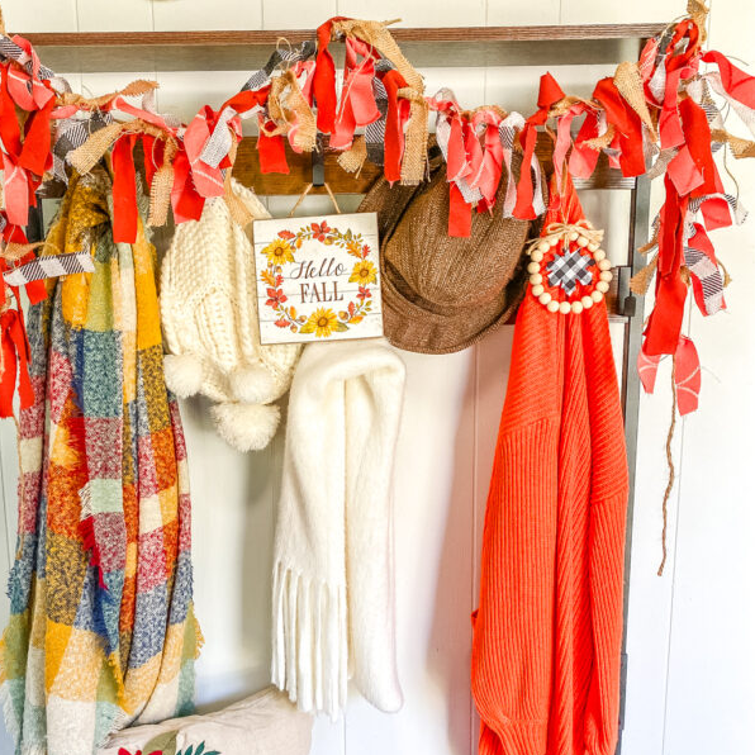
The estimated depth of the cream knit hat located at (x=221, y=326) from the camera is 150 cm.
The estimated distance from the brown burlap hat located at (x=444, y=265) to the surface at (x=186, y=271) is 37 cm.
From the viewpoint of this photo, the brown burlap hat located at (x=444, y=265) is 145 cm away.
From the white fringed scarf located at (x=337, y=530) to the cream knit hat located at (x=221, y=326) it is 35 cm.
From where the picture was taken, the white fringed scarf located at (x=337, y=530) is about 153 cm away.
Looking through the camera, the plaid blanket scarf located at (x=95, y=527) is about 143 cm away.
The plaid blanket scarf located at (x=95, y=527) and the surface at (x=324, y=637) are 38 cm apart.
